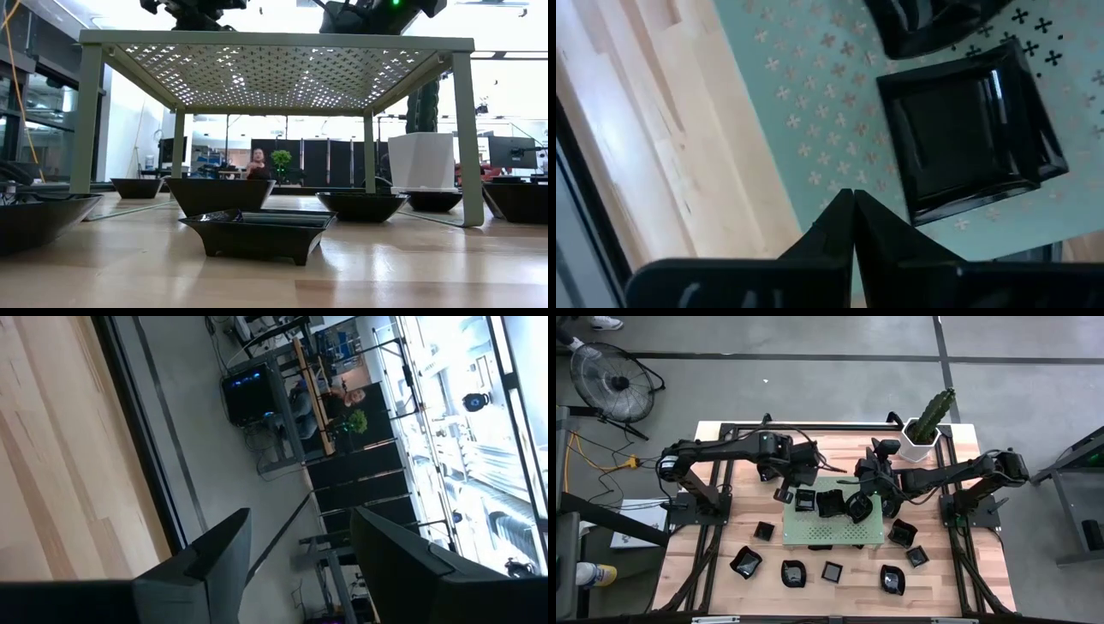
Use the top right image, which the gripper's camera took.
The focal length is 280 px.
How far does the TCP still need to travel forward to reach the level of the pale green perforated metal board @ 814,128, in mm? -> Roughly 46 mm
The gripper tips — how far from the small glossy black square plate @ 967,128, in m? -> Roughly 0.070 m
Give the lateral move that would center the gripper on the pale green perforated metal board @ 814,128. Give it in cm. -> 2.0 cm to the left
